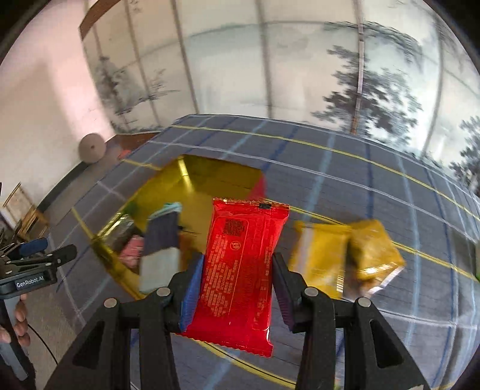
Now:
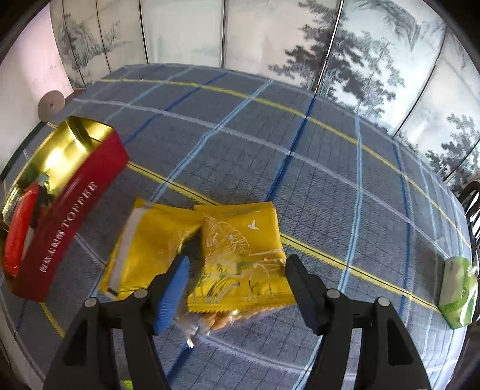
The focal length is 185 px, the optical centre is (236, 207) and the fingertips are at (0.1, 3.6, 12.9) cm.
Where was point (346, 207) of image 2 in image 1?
[407, 217]
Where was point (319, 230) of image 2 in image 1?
[397, 233]
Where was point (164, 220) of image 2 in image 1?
[329, 233]
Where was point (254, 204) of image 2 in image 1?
[364, 220]
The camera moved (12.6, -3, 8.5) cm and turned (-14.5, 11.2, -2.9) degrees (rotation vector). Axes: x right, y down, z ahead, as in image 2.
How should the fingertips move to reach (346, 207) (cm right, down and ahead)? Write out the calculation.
Match in image 1: (407, 217)
Lens distortion: too large to triangulate
Depth ≈ 18.7 cm
Right of the camera ≈ 12.8 cm
Down from the camera ≈ 0.0 cm
From the fingertips = (right, down, depth) − fingertips = (12.8, 0.0, 18.7) − (0.1, 3.6, 12.9) = (12.7, -3.6, 5.8) cm
Would closing now pinch that exact spot? no
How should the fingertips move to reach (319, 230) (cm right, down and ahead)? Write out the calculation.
Match in image 1: (397, 233)
Lens distortion: too large to triangulate
Depth ≈ 17.1 cm
Right of the camera ≈ 8.3 cm
Down from the camera ≈ 2.3 cm
From the fingertips = (right, down, depth) − fingertips = (8.3, 2.3, 17.1) − (0.1, 3.6, 12.9) = (8.2, -1.3, 4.2) cm
Would closing now pinch that exact spot? no
